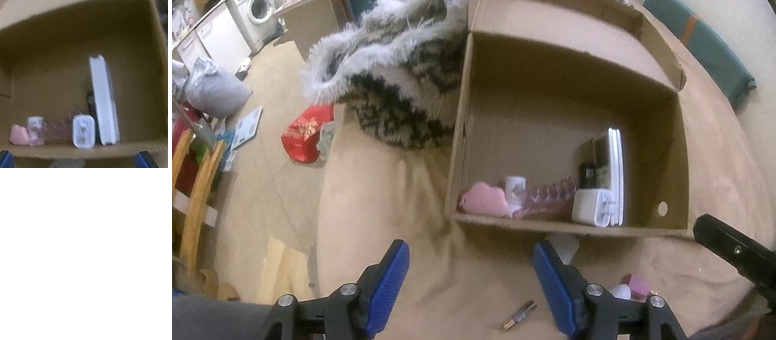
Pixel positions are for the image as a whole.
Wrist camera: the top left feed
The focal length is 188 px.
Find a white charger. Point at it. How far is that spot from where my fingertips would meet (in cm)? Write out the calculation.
Where the fingertips would meet: at (77, 155), depth ≈ 12.9 cm
White charger: at (84, 131), depth ≈ 24.1 cm
Forward = object depth - fingertip depth = 24.1 - 12.9 = 11.2 cm
Right of the fingertips ≈ 0.9 cm
Down from the fingertips ≈ -0.1 cm
Distance = √(forward² + right² + down²) = √(11.2² + 0.9² + (-0.1)²) = 11.2 cm
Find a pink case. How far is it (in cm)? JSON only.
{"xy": [19, 135], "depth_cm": 31.6}
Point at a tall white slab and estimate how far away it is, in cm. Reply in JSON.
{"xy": [104, 100], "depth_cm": 24.6}
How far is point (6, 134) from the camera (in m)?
0.33
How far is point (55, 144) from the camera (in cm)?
29.4
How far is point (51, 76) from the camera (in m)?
0.33
